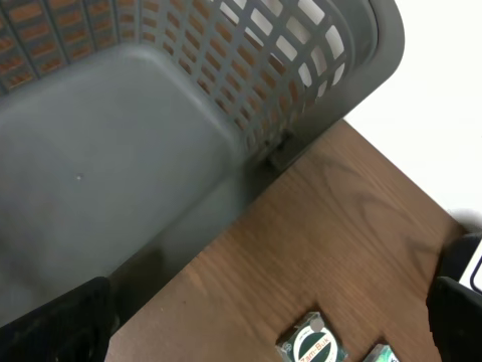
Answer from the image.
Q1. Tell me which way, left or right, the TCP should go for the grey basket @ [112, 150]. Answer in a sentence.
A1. In this image, the grey basket @ [112, 150] sits on the gripper's left.

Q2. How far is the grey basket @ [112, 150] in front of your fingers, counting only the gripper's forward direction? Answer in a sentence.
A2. Measured along the approach axis, the fingertips are short of the grey basket @ [112, 150] by 0.274 meters.

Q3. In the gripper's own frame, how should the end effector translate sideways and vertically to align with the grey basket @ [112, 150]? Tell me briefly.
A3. Move 0.176 meters left and 0.058 meters down.

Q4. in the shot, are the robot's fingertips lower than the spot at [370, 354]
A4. No.

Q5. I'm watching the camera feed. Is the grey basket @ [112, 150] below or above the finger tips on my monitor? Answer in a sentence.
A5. In the picture, the grey basket @ [112, 150] is above the finger tips.

